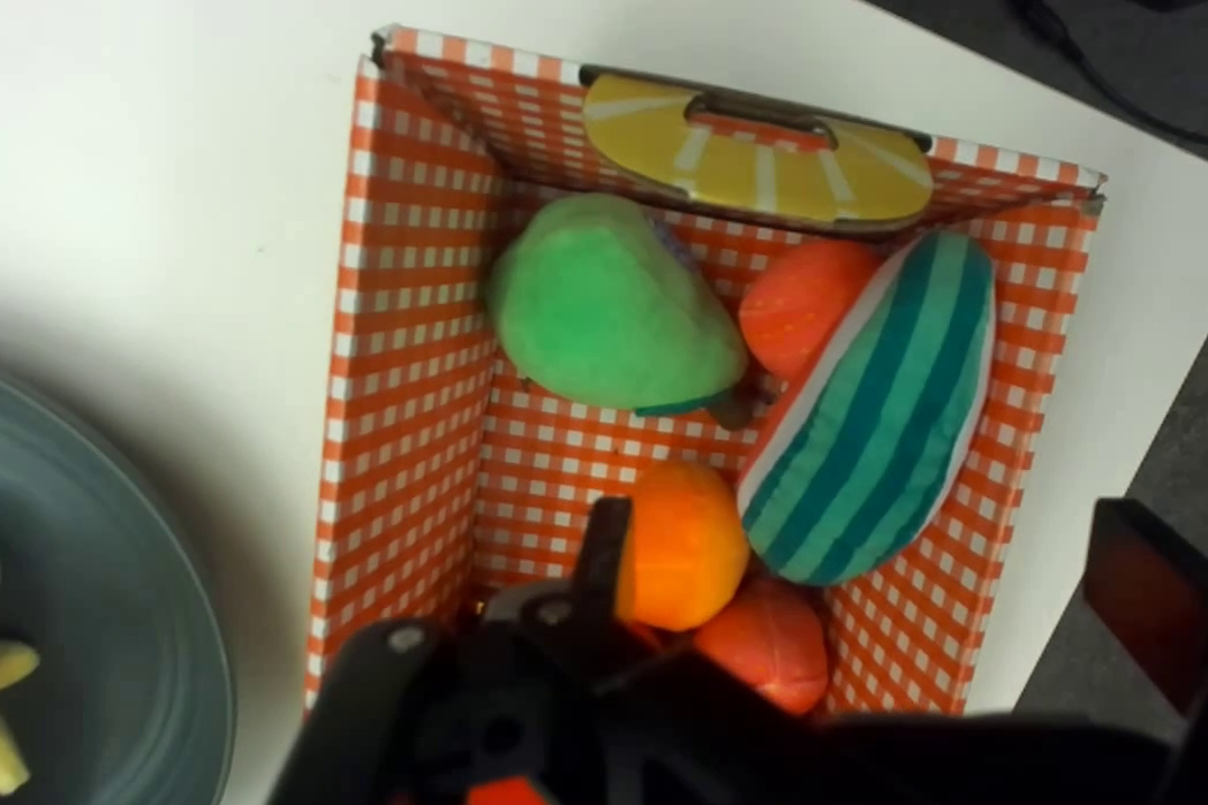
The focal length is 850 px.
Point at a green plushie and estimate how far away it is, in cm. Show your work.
Location: (617, 329)
Edge pixels: (519, 236), (717, 409)
Apparent size = sqrt((717 - 519)**2 + (409 - 236)**2) = 263 px
True size ~ 8.2 cm
Depth = focal length * true size / apparent size = 850 * 8.2 / 263 = 26.5 cm
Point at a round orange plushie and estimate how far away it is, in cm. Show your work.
Location: (761, 637)
Edge pixels: (727, 605), (827, 676)
Apparent size = sqrt((827 - 727)**2 + (676 - 605)**2) = 123 px
True size ~ 4.1 cm
Depth = focal length * true size / apparent size = 850 * 4.1 / 123 = 28.3 cm
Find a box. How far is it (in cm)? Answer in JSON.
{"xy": [474, 462], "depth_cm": 30.4}
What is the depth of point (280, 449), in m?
0.313
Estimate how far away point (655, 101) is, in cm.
18.9
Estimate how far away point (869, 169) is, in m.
0.189
